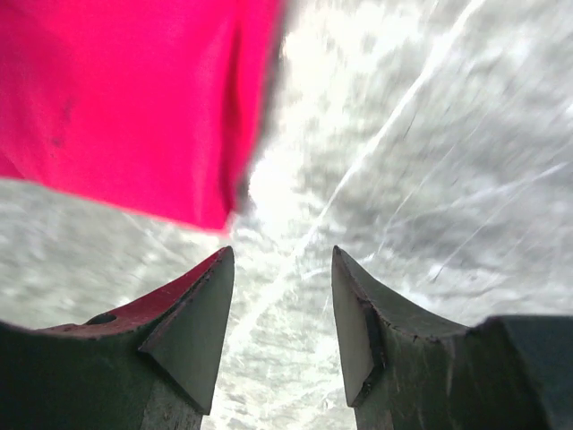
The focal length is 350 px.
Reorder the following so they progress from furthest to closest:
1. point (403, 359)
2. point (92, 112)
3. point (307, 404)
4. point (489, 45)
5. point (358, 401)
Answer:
point (307, 404) > point (92, 112) > point (489, 45) > point (358, 401) > point (403, 359)

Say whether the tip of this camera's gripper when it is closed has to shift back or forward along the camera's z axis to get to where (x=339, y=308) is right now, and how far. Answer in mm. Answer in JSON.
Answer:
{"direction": "back", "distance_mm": 30}

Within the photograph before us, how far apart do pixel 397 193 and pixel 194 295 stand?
0.134 metres

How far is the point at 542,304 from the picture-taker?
19.8 centimetres

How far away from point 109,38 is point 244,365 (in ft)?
0.719

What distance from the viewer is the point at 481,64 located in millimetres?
168

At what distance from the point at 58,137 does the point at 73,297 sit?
5.00 inches

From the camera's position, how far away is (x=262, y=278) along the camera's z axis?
22.6cm

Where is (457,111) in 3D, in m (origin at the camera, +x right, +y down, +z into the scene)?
(0.083, -0.051, 0.176)

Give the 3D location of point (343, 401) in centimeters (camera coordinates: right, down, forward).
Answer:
(3.5, 13.2, 24.5)

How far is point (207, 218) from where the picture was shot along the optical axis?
198 mm

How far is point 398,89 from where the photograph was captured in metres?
0.178

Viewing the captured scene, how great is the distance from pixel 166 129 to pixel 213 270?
10.6 cm

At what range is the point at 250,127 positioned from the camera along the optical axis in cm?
18.7

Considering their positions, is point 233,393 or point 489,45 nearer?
point 489,45

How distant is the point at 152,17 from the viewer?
173mm

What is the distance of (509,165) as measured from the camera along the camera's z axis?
0.179 metres

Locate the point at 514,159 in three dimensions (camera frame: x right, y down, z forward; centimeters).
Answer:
(11.2, -2.7, 17.8)

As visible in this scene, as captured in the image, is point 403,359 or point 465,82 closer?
point 403,359

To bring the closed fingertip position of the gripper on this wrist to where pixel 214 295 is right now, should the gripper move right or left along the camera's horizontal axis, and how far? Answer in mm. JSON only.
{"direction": "left", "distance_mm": 21}

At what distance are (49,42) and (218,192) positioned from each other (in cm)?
11.8

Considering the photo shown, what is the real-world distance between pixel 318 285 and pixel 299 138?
0.091 m

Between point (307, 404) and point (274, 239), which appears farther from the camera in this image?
point (307, 404)

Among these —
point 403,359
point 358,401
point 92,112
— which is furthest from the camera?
point 92,112

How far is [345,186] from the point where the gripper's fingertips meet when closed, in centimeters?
6.8

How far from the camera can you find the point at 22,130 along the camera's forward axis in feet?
0.658

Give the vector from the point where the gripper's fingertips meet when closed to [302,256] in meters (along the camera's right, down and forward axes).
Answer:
(0.011, 0.008, 0.067)
